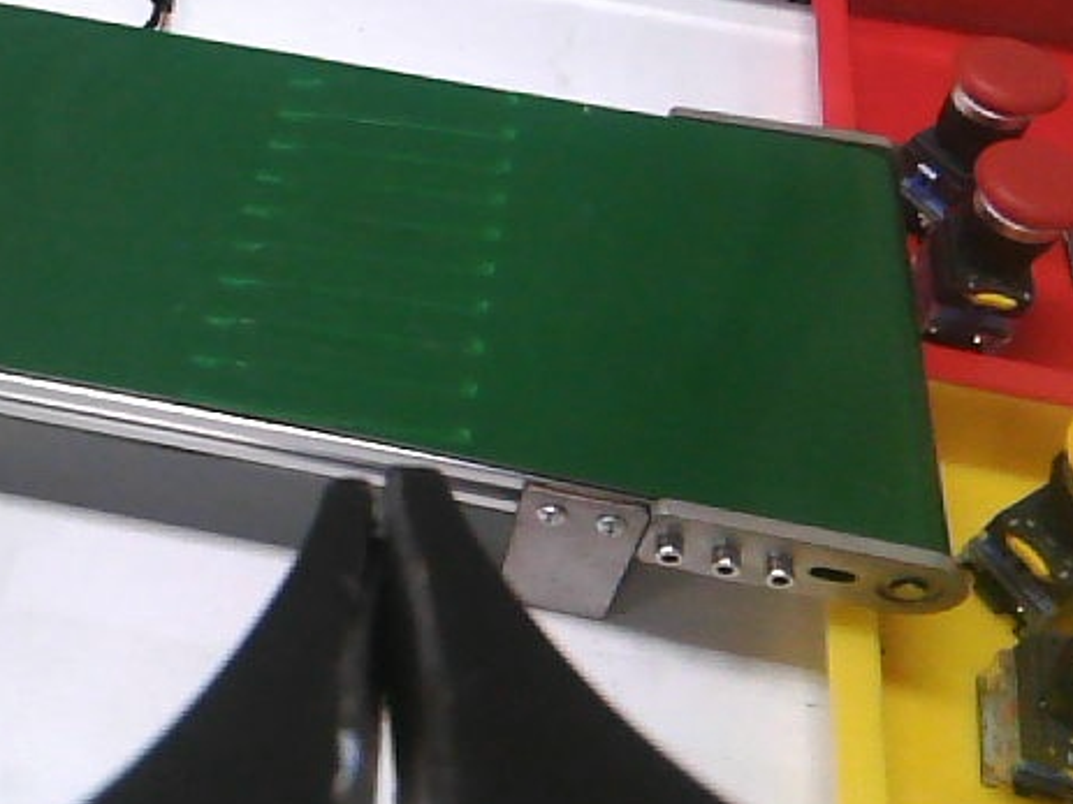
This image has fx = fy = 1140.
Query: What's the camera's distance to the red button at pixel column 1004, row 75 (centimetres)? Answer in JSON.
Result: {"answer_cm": 40.1}
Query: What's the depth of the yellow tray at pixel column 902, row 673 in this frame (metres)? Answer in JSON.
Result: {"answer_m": 0.339}
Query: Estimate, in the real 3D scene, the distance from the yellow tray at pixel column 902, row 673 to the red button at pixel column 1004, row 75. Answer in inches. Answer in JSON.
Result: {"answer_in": 8.1}
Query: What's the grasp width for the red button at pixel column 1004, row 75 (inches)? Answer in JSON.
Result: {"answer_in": 1.4}
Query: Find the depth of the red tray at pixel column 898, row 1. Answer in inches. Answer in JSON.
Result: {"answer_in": 20.8}
